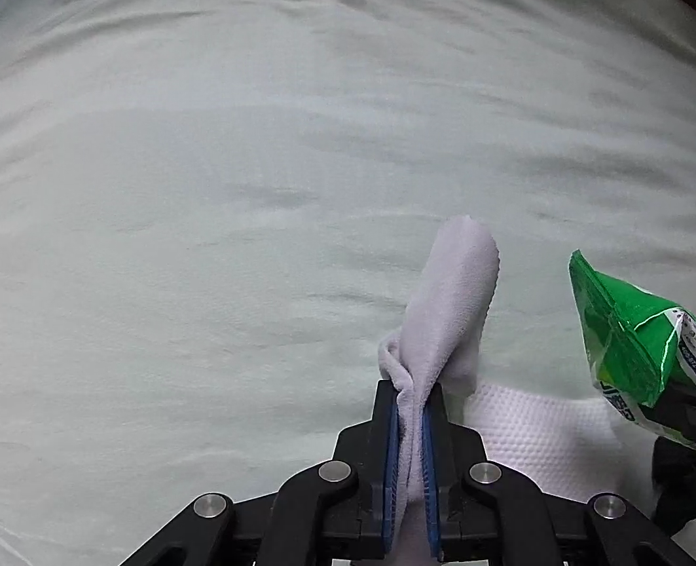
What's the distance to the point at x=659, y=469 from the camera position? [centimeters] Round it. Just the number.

16

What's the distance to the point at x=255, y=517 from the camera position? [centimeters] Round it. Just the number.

7

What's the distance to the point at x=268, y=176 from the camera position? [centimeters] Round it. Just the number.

20

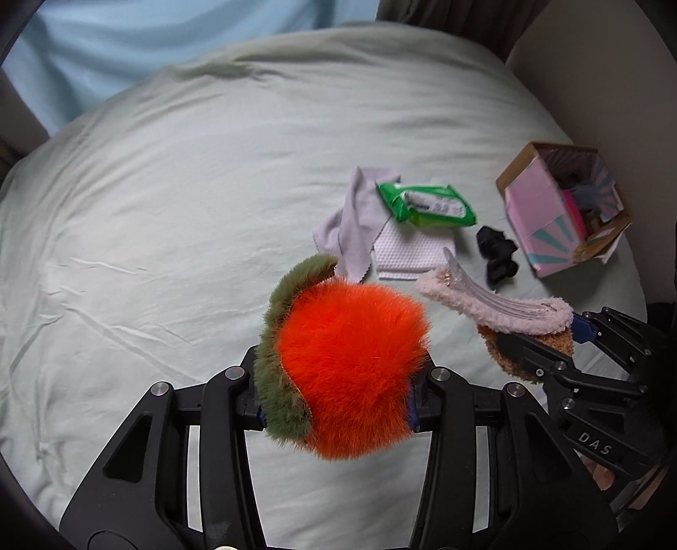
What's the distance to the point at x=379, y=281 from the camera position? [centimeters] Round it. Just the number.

25

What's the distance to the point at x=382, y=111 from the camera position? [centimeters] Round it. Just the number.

34

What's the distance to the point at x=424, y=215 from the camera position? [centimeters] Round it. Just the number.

25

